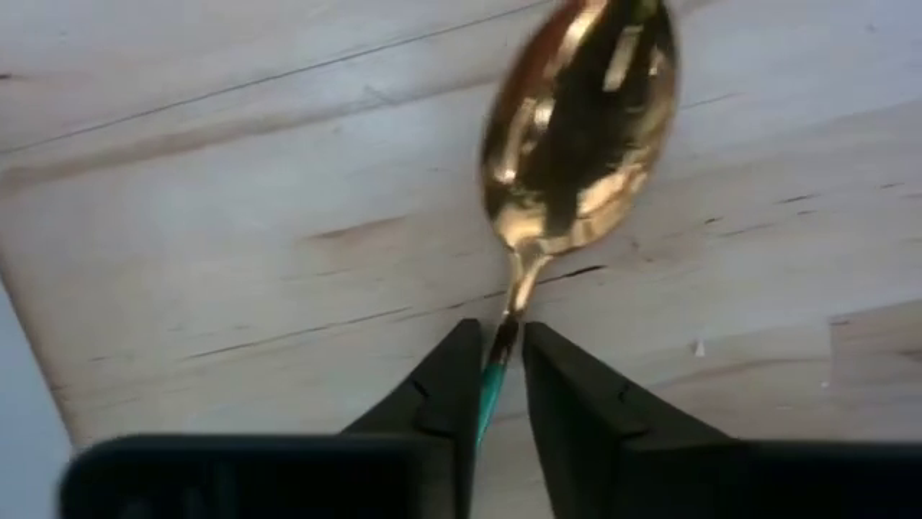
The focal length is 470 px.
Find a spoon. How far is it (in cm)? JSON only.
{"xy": [584, 108], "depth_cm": 8.8}
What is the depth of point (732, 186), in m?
0.100
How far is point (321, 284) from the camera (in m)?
0.106
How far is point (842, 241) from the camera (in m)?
0.102
